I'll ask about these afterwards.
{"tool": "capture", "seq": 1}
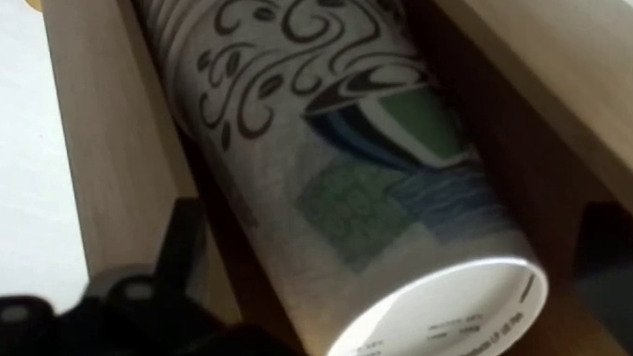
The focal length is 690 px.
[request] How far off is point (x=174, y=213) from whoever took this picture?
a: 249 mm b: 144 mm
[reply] b
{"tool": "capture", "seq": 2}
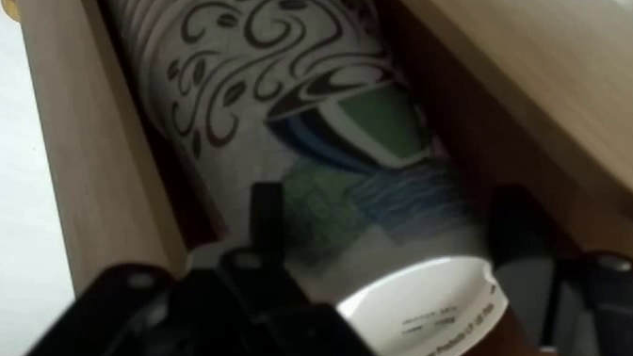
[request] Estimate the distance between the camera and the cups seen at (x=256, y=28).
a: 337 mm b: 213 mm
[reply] b
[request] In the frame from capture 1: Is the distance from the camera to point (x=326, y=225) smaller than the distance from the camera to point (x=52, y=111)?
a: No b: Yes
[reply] b
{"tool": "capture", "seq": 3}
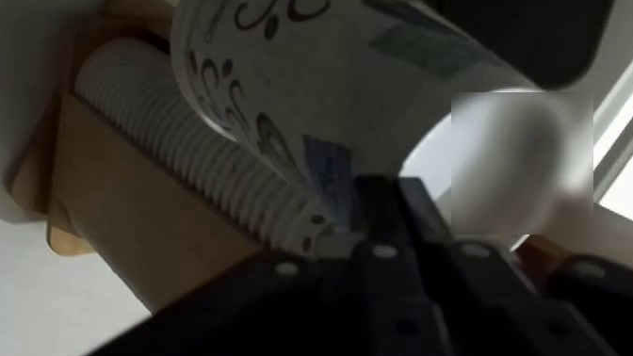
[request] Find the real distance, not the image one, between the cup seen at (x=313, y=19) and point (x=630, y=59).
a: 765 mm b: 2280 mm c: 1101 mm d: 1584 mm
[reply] c
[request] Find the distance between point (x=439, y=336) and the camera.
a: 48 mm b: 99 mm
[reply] b
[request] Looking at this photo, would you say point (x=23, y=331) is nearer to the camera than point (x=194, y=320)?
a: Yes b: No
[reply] b
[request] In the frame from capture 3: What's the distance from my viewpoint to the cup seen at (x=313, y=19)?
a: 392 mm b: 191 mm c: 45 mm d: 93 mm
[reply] b
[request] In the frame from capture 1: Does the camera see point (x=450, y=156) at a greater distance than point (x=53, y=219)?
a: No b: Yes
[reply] a
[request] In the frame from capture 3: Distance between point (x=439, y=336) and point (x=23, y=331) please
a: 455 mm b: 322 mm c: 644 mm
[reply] c
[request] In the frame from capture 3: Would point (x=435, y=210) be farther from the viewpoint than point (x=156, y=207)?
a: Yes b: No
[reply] b
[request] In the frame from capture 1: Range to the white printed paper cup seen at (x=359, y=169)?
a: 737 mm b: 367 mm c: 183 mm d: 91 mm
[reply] c
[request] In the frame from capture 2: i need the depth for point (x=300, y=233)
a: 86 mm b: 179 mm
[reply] b
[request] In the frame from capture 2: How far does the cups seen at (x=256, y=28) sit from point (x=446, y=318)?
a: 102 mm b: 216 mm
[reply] a
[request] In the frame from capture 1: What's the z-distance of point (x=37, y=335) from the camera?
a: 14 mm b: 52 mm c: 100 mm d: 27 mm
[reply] c
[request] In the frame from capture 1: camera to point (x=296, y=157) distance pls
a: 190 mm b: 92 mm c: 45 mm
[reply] a
